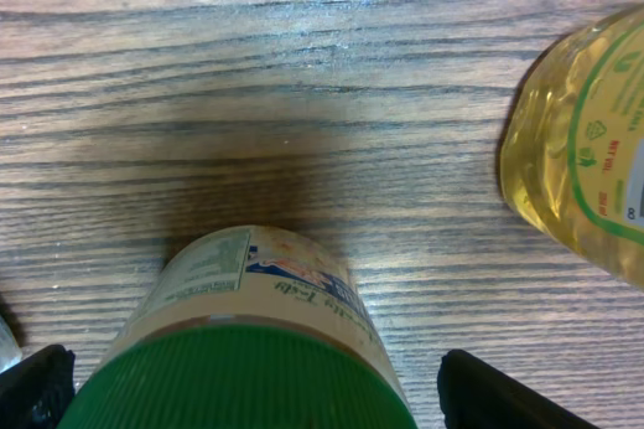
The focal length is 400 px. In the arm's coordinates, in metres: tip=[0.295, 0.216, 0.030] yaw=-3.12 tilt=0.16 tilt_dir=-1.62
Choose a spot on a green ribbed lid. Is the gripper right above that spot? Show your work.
Green ribbed lid: pixel (235, 384)
Going straight down, the gripper lands at: (265, 298)
Offset right in the image ≈ -0.006 m
Offset up in the image ≈ 0.020 m, after correcting for the viewing angle (in raw pixels, the point is below the landing spot)
Image right, in the arm's axes = (cos(yaw), sin(yaw)) = (cos(-3.12), sin(-3.12)) = (-1.000, -0.022)
Image up, in the arm's axes = (-sin(yaw), cos(yaw)) = (0.022, -1.000)
Move = offset right * image right + offset up * image up = -0.006 * (-1.000, -0.022) + 0.020 * (0.022, -1.000) = (0.006, -0.020) m
Goal = tip + move = (0.295, 0.216) + (0.006, -0.020) = (0.301, 0.196) m
Distance to move = sqrt(0.006^2 + (-0.020)^2) = 0.021 m
Lined up (within 0.02 m)? 0.021 >= 0.02, so no
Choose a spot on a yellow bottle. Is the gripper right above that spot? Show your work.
Yellow bottle: pixel (582, 161)
Going straight down, the gripper lands at: (265, 298)
Offset right in the image ≈ 0.068 m
Offset up in the image ≈ 0.049 m
Image right, in the arm's axes = (cos(yaw), sin(yaw)) = (cos(-3.12), sin(-3.12)) = (-1.000, -0.022)
Image up, in the arm's axes = (-sin(yaw), cos(yaw)) = (0.022, -1.000)
Move = offset right * image right + offset up * image up = 0.068 * (-1.000, -0.022) + 0.049 * (0.022, -1.000) = (-0.067, -0.050) m
Goal = tip + move = (0.295, 0.216) + (-0.067, -0.050) = (0.228, 0.166) m
Distance to move = sqrt((-0.067)^2 + (-0.050)^2) = 0.084 m
Lined up (within 0.02 m)? 0.084 >= 0.02, so no
